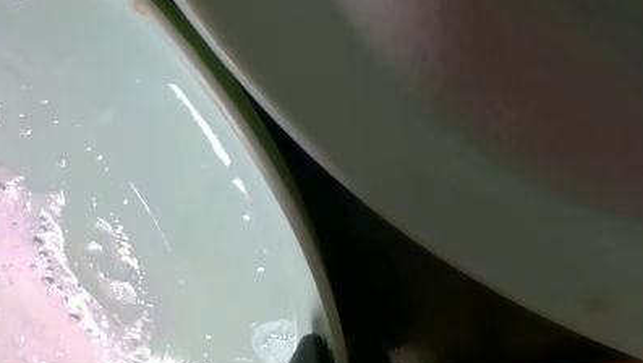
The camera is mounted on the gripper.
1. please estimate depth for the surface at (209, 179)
Roughly 8.5 cm from the viewpoint.
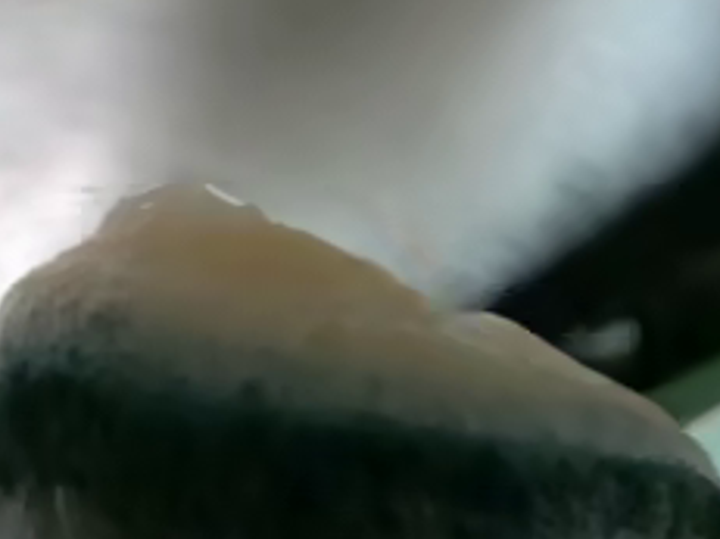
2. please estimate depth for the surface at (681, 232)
Roughly 19.4 cm from the viewpoint.
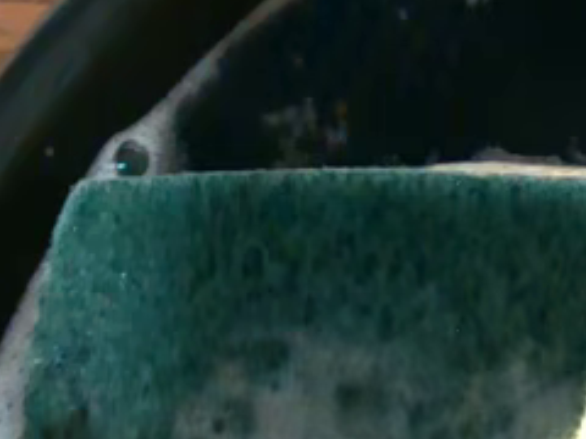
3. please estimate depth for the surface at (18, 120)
Roughly 11.9 cm from the viewpoint.
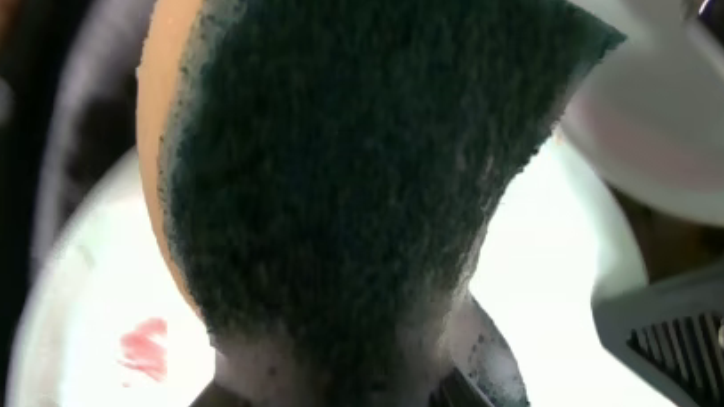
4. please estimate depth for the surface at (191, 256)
Roughly 6.6 cm from the viewpoint.
